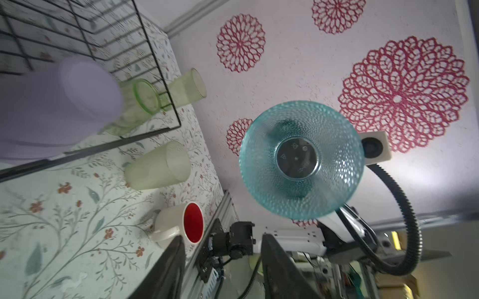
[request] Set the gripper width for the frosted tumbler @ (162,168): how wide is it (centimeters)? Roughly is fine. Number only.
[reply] 7
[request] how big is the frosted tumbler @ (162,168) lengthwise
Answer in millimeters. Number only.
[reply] 130
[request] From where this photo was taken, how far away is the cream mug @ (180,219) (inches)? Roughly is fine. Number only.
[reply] 13
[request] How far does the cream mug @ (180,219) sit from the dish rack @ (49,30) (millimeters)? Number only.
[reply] 391
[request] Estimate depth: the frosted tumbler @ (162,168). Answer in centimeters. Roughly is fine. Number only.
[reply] 30
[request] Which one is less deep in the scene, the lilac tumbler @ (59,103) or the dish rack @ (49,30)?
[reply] lilac tumbler
